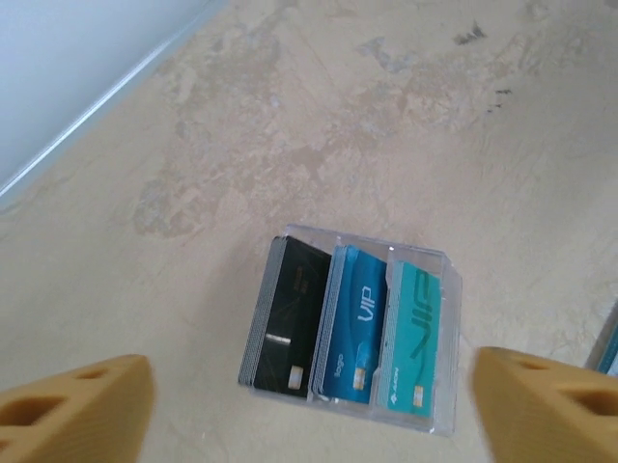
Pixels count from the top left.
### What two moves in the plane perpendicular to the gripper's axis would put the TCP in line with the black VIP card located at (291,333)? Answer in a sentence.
To center the black VIP card located at (291,333) on the tool axis, the gripper moves 1.0 centimeters to the left and 7.7 centimeters down.

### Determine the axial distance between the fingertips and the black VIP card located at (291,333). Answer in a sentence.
The black VIP card located at (291,333) is 9.9 centimeters ahead.

